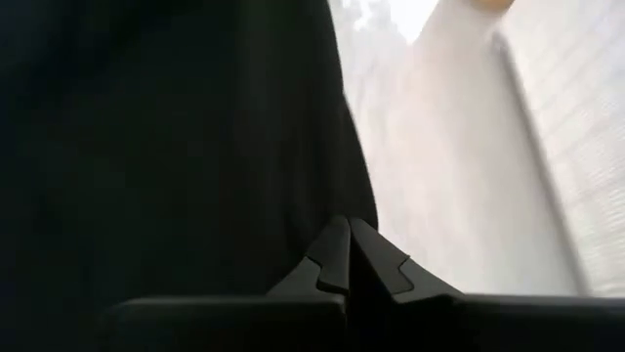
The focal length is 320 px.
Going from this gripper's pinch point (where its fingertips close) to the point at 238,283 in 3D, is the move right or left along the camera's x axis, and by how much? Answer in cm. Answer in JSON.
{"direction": "left", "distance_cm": 4.2}

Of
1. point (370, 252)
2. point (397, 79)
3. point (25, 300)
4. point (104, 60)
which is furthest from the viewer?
point (397, 79)

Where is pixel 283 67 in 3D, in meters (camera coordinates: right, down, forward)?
(-0.017, -0.065, 0.187)

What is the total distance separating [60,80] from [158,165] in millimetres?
70

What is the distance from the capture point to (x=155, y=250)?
13.4 cm

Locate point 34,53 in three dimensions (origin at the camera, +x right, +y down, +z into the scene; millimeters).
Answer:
(-140, -62, 158)

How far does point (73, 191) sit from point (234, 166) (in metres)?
0.070

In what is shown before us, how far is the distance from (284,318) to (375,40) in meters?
0.298

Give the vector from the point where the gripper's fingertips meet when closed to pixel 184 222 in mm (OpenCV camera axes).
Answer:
(-69, 2, 33)

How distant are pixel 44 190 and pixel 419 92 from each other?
0.829 feet

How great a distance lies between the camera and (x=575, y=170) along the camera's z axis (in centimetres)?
20.7

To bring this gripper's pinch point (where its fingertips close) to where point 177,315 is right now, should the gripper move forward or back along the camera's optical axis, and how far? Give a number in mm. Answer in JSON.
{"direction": "back", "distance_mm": 75}

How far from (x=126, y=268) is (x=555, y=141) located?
0.918ft

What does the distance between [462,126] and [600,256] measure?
122 mm

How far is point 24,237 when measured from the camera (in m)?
0.124

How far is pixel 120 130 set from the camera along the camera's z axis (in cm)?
15.6

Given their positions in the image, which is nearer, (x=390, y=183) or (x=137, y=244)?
(x=137, y=244)

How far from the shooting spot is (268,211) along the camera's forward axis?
152 mm

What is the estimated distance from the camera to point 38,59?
158 mm

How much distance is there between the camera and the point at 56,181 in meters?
0.138

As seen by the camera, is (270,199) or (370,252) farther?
(270,199)

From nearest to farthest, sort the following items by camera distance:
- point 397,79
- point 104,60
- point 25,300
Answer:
point 25,300 < point 104,60 < point 397,79

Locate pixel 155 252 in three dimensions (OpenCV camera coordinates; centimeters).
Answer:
(-6.7, 3.2, 13.4)

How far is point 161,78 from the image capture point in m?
0.173

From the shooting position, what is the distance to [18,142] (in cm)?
14.1

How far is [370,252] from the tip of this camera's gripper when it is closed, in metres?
0.033

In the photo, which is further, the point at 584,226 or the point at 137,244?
the point at 584,226
